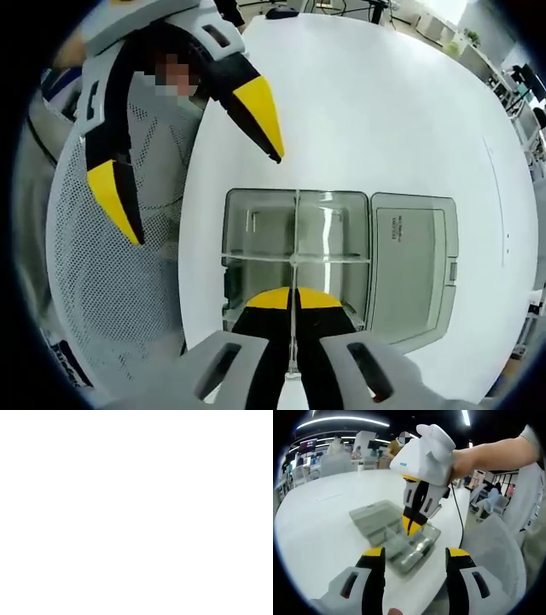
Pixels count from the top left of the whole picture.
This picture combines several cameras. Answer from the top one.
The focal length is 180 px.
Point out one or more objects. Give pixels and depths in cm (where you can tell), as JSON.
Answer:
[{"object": "thin clear divider", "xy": [294, 256]}, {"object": "open gray box", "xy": [256, 224], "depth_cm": 18.1}, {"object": "white table", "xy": [384, 111], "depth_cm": 20.6}]

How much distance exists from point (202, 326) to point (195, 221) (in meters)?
0.126

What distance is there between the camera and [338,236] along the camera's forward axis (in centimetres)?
17.4

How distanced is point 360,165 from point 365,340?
18.0cm

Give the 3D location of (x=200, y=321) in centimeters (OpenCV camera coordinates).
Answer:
(-10.0, 13.2, 16.1)

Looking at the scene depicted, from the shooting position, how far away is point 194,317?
0.532 ft

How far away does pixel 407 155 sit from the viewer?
19.0 cm

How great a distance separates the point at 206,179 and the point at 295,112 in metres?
0.140

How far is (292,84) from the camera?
22.3 cm

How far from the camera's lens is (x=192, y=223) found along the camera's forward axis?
18.6cm

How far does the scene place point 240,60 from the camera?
0.069m

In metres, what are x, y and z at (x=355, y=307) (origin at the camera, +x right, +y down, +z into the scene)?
(0.063, 0.090, 0.138)

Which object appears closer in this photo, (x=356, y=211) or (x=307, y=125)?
(x=356, y=211)

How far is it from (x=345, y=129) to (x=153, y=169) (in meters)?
0.248

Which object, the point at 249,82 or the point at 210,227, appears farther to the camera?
the point at 210,227

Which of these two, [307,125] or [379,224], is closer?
[379,224]

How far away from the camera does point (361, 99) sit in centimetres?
21.2

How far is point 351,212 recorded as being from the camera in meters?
0.157
